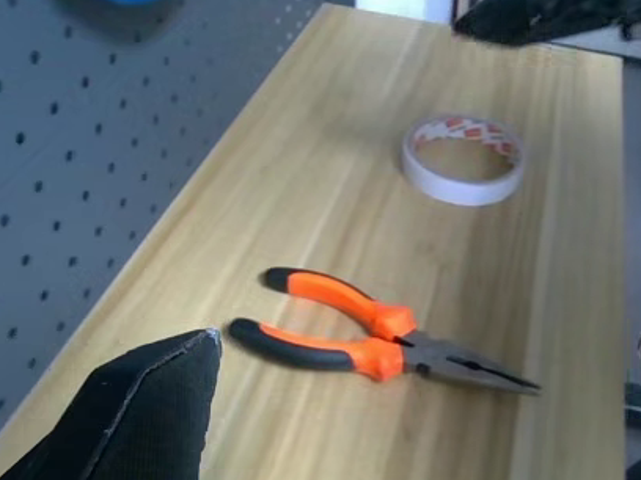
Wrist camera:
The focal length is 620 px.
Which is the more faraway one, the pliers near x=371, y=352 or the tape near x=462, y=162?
tape
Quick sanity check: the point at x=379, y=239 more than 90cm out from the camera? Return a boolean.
False
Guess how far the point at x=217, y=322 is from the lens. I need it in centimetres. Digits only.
35.6
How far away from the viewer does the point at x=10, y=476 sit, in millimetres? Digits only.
65
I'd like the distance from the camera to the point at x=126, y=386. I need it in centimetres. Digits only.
7.4
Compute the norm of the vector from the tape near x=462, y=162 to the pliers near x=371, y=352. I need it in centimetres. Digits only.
20.6
